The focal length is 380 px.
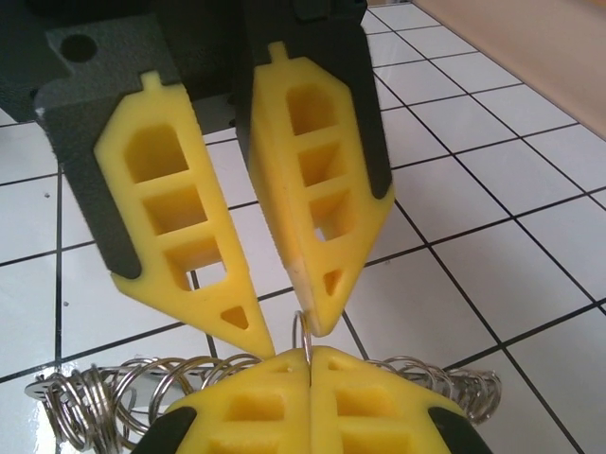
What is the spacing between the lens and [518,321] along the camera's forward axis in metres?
0.291

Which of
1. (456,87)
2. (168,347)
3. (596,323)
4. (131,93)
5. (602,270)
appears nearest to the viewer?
(131,93)

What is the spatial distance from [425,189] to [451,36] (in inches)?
15.25

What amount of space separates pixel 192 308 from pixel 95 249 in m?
0.279

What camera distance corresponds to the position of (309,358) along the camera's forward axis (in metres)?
0.083

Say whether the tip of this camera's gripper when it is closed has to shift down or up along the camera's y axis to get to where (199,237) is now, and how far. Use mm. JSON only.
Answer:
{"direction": "up", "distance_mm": 33}

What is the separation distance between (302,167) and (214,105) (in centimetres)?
4.6

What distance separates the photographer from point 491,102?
493mm

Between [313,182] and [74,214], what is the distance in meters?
0.317

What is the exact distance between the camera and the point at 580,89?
1.621ft

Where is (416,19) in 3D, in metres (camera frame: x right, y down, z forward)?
(0.200, -0.374, 0.654)

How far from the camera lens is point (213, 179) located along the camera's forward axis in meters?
0.078

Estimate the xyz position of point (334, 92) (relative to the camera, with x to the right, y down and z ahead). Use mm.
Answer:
(7, -31, 84)

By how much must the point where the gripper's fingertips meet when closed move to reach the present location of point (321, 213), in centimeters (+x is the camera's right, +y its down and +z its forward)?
(0.3, -3.9, 0.2)

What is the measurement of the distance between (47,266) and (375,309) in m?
0.265

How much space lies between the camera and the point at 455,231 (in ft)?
1.138

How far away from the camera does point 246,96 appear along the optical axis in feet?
0.311

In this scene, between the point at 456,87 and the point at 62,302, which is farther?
the point at 456,87

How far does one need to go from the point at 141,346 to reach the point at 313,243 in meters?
0.226

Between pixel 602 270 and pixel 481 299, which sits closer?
pixel 481 299

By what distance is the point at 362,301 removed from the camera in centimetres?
29.6

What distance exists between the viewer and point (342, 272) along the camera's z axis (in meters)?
0.088

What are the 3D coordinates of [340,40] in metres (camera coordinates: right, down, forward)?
(0.008, -0.042, 0.083)

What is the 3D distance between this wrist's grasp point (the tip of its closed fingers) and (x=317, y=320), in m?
0.014

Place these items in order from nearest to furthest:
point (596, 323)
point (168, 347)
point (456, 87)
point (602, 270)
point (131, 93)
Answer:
1. point (131, 93)
2. point (168, 347)
3. point (596, 323)
4. point (602, 270)
5. point (456, 87)

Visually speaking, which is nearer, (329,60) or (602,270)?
(329,60)

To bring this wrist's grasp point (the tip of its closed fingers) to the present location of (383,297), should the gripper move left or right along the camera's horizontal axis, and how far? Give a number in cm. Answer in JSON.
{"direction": "right", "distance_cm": 6.2}
